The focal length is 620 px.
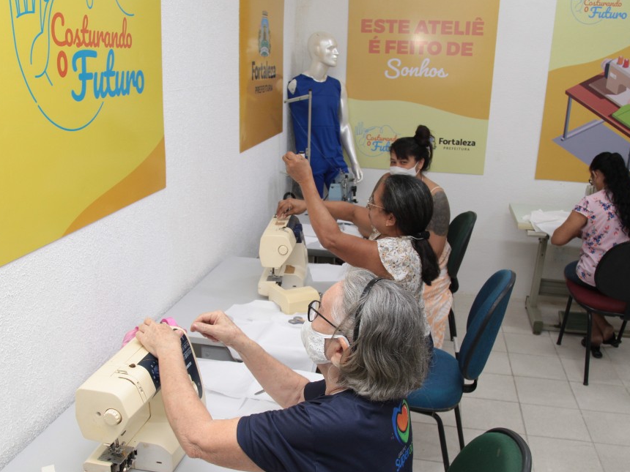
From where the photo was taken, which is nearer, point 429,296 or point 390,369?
point 390,369

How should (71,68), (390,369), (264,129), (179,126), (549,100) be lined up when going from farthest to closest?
(549,100)
(264,129)
(179,126)
(71,68)
(390,369)

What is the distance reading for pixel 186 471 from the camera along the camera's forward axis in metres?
1.50

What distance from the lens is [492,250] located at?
16.1 ft

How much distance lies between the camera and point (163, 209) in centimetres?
233

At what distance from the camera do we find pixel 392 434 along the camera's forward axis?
1317 mm

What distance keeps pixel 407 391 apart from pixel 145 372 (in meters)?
0.61

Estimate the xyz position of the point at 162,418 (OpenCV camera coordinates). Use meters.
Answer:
(-0.39, 0.47, 1.55)

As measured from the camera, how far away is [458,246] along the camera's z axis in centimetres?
356

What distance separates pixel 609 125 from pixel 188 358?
12.9 ft

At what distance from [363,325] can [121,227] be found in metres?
1.03

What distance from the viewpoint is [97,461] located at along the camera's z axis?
4.68 feet

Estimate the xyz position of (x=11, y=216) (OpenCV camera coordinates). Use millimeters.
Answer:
(-718, -47, 1436)

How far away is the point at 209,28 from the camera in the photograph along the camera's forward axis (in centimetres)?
269

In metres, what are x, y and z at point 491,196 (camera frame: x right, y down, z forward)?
(1.33, -0.30, 4.79)

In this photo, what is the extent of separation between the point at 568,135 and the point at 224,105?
9.04 ft

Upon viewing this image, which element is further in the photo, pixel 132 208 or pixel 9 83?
pixel 132 208

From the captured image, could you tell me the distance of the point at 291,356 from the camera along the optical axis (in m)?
2.07

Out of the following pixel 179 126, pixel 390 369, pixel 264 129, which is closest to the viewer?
pixel 390 369

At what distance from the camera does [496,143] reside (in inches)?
184

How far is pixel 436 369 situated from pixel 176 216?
1.24m

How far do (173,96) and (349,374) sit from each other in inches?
57.8

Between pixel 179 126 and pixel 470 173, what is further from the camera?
pixel 470 173
